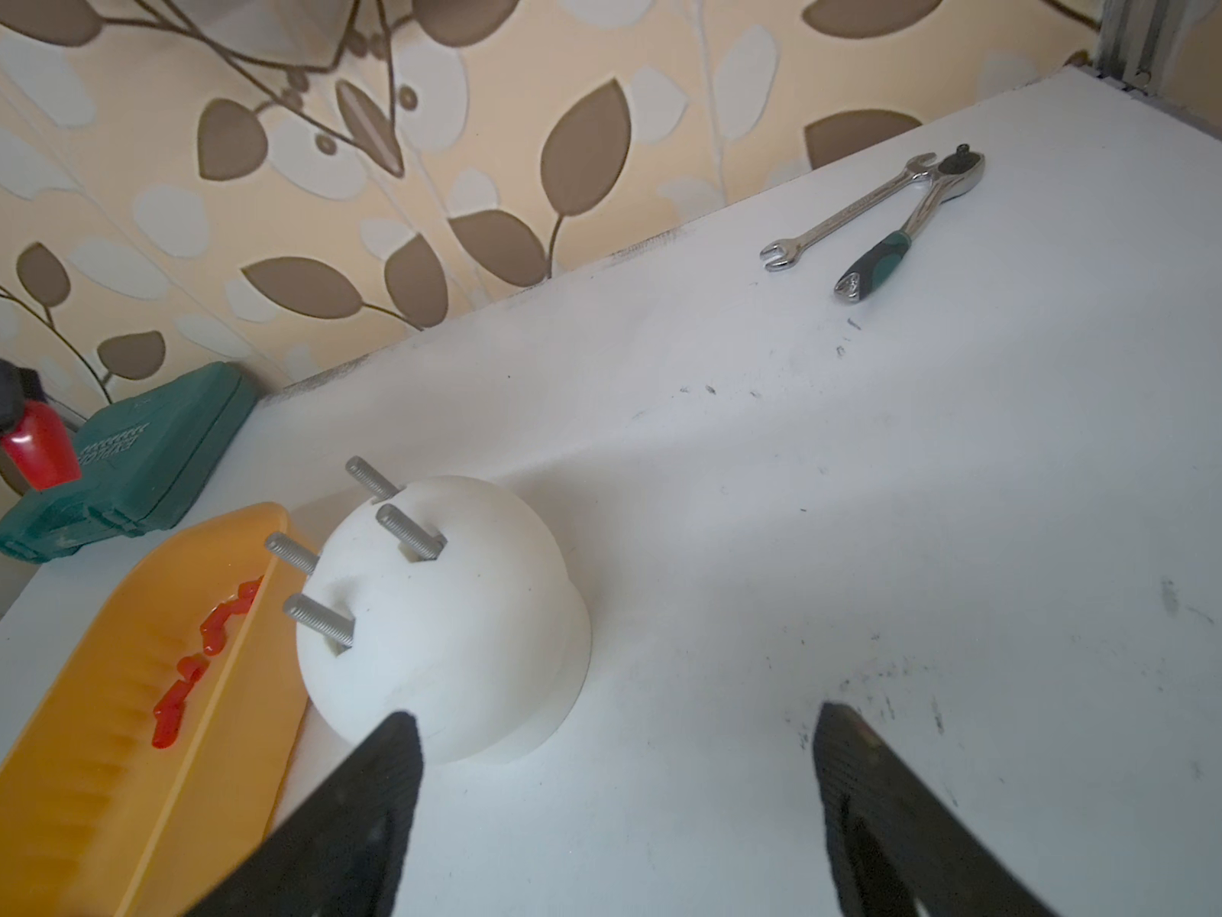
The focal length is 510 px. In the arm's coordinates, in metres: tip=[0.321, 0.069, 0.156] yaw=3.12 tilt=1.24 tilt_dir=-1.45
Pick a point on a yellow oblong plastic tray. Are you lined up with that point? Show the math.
Yellow oblong plastic tray: pixel (106, 826)
Spot straight below the gripper: (764, 856)
Error right in the image ≈ -0.418 m
Error up in the image ≈ 0.028 m
Image right, in the arm's axes = (cos(yaw), sin(yaw)) = (cos(3.12), sin(3.12)) = (-1.000, 0.022)
Image up, in the arm's axes = (-sin(yaw), cos(yaw)) = (-0.022, -1.000)
Move = error right × image right + error up × image up = -0.418 × (-1.000, 0.022) + 0.028 × (-0.022, -1.000) = (0.417, -0.037) m
Goal = tip + move = (0.321, 0.069) + (0.417, -0.037) = (0.738, 0.032) m
Length of the move = √(0.417² + (-0.037)²) = 0.419 m
Lined up (within 0.02 m)? 0.419 ≥ 0.02, so no
